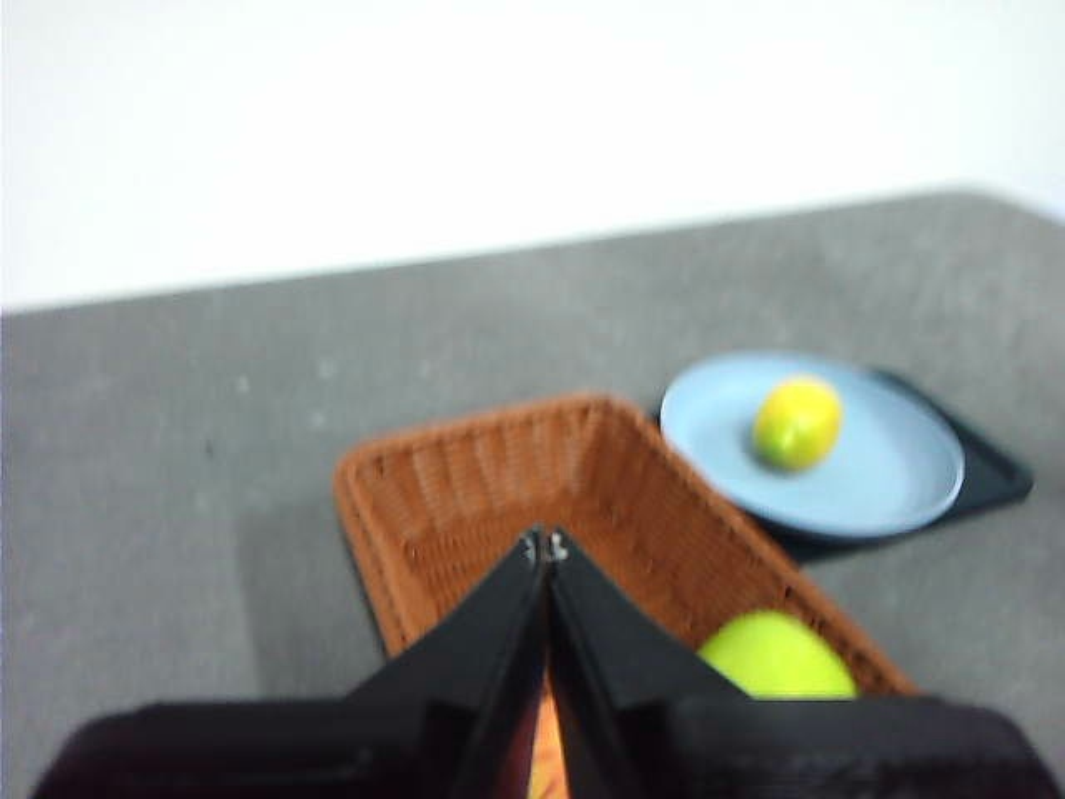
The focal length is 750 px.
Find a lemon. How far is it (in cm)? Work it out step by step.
Pixel: (801, 415)
Edges: (777, 466), (820, 380)
Size in the image = √((820 - 777)² + (466 - 380)²) = 96 px
Actual size ≈ 6.9 cm
Distance from the camera = focal length × actual size / size in the image = 750 × 6.9 / 96 = 53.9 cm
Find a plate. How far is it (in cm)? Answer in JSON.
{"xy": [892, 473], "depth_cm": 52.9}
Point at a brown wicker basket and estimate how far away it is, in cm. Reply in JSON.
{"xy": [435, 500], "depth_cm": 46.1}
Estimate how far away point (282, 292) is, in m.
0.73
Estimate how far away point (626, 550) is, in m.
0.46
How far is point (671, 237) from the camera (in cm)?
88.5
